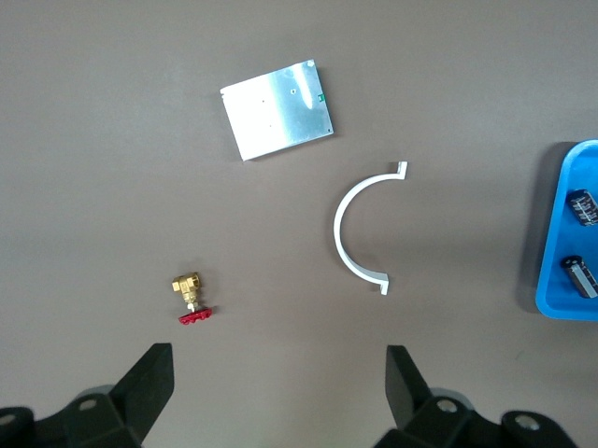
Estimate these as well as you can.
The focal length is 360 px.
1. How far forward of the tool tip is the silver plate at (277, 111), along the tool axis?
Approx. 33.7 cm
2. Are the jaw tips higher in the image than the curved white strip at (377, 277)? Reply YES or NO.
NO
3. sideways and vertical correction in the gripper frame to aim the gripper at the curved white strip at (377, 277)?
12.3 cm right, 4.6 cm down
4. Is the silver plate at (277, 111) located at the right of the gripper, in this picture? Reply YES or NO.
NO
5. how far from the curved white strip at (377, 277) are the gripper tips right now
Approx. 40.1 cm
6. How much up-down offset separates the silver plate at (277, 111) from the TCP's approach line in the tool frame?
18.9 cm up
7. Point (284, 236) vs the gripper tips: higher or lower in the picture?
Higher
